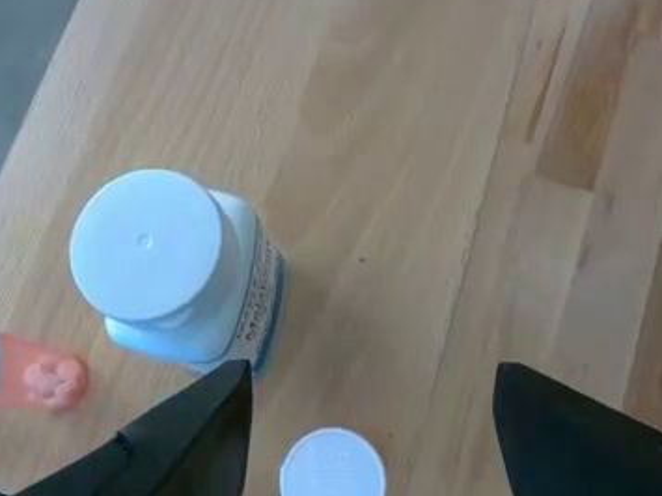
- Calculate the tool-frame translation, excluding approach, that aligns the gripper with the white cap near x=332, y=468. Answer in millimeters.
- In the gripper frame, pointing the fingers straight at the white cap near x=332, y=468 calls for a shift of 10 millimeters left and 38 millimeters down.
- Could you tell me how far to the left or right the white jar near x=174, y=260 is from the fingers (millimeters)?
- I need to move sideways to line up with the white jar near x=174, y=260, and the move is 48 millimeters left.
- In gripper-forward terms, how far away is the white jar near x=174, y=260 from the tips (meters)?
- Measured along the approach axis, the fingertips are short of the white jar near x=174, y=260 by 0.041 meters.
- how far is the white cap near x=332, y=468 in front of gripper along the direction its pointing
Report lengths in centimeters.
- The approach depth from the fingertips to the white cap near x=332, y=468 is about 2.8 centimeters.
